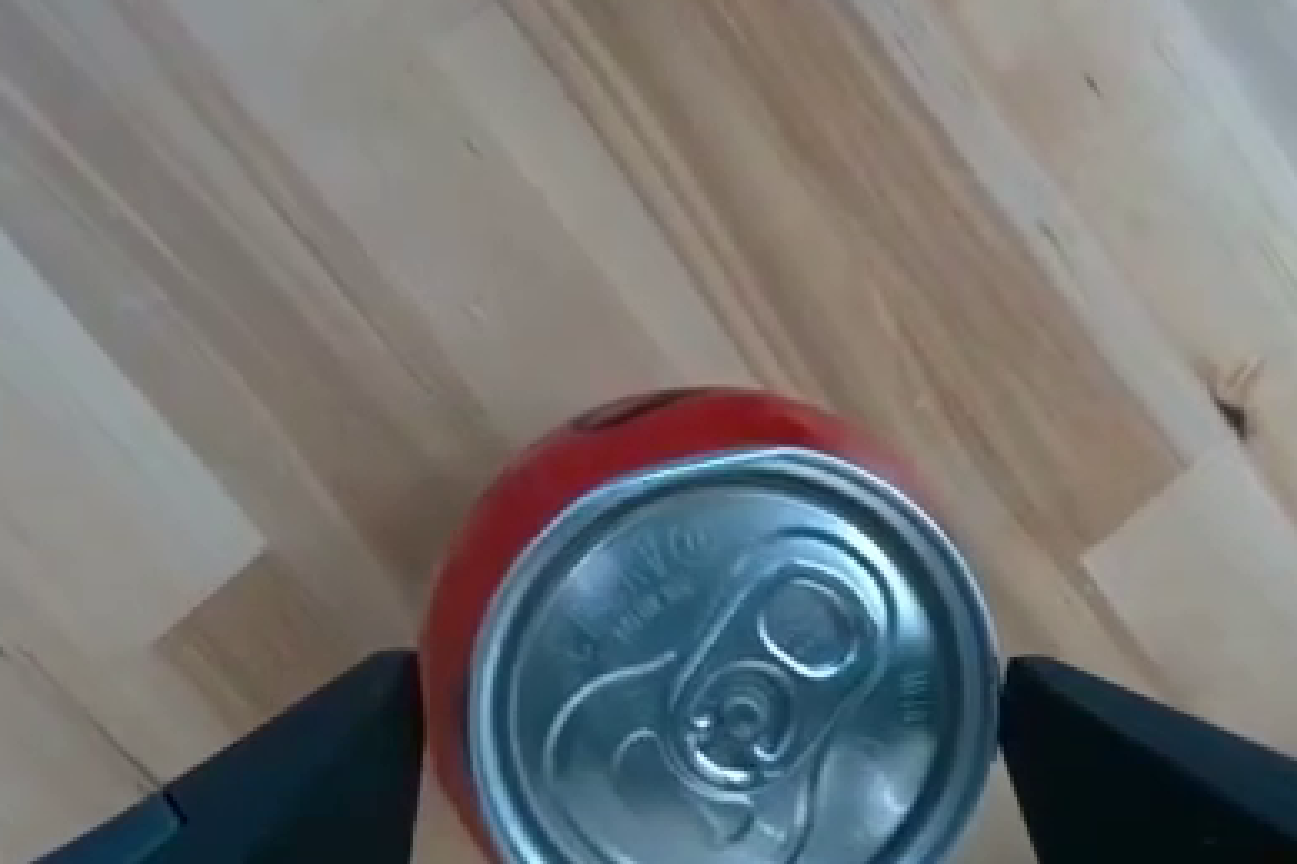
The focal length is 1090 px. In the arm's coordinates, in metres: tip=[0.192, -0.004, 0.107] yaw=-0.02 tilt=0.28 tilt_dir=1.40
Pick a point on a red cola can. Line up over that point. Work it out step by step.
Red cola can: at (708, 642)
Spot straight below the gripper: (740, 695)
Error right in the image ≈ -0.003 m
Error up in the image ≈ 0.006 m
Image right, in the arm's axes = (cos(yaw), sin(yaw)) = (cos(-0.02), sin(-0.02)) = (1.000, -0.020)
Image up, in the arm's axes = (-sin(yaw), cos(yaw)) = (0.020, 1.000)
Move = error right · image right + error up · image up = -0.003 · (1.000, -0.020) + 0.006 · (0.020, 1.000) = (-0.003, 0.006) m
Goal = tip + move = (0.192, -0.004) + (-0.003, 0.006) = (0.189, 0.002) m
Distance to move = √((-0.003)² + 0.006²) = 0.007 m
Already lined up (within 0.02 m)? 0.007 < 0.02, so yes
